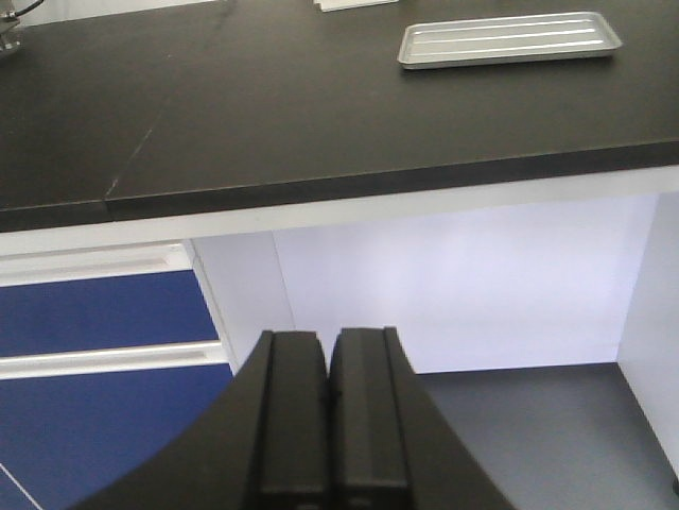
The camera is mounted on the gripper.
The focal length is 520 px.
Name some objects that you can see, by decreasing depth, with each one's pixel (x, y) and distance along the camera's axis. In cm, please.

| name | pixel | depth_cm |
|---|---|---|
| blue drawer cabinet | [98, 375] | 66.5 |
| silver metal tray | [577, 34] | 63.5 |

